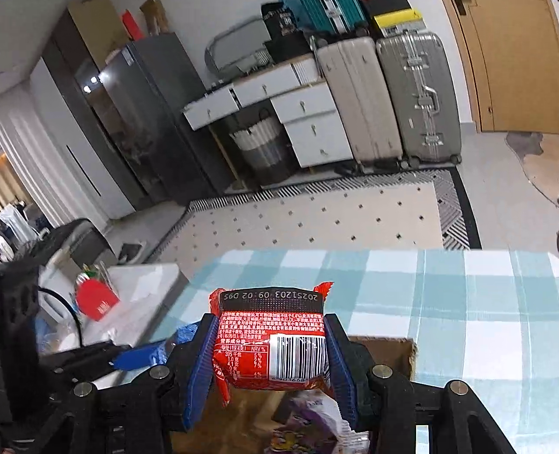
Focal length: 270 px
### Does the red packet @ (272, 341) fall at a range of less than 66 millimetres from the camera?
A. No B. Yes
A

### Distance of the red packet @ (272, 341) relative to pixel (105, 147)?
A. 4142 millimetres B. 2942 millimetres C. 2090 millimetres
B

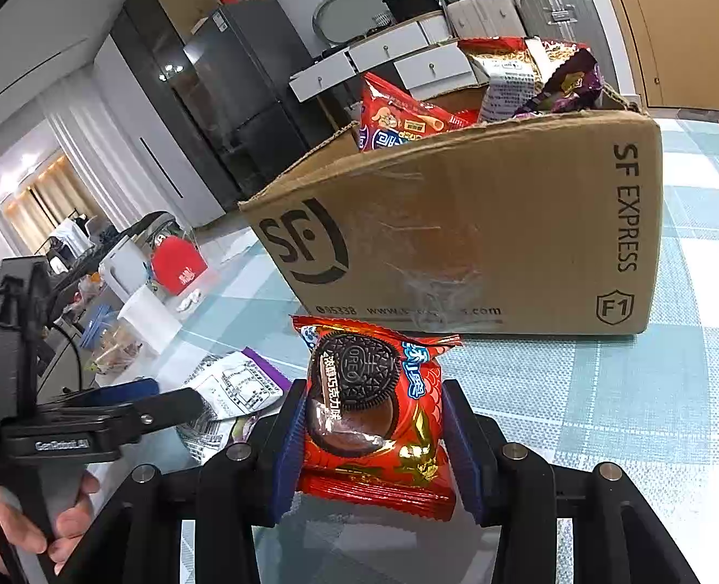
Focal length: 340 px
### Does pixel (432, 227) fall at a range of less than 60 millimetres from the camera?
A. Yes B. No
B

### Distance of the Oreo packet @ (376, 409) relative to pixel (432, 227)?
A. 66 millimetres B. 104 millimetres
A

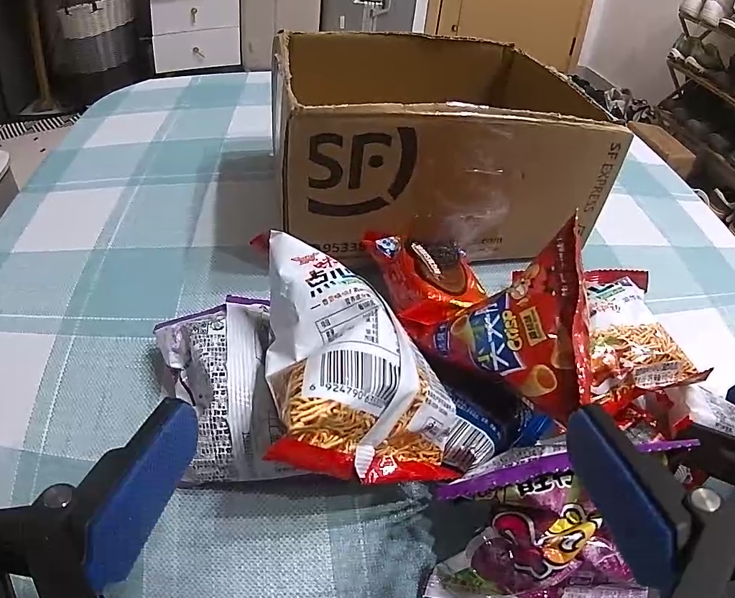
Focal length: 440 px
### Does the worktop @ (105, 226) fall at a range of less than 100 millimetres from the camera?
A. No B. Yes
A

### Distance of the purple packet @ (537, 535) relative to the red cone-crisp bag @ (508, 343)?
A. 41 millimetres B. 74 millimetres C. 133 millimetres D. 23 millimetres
B

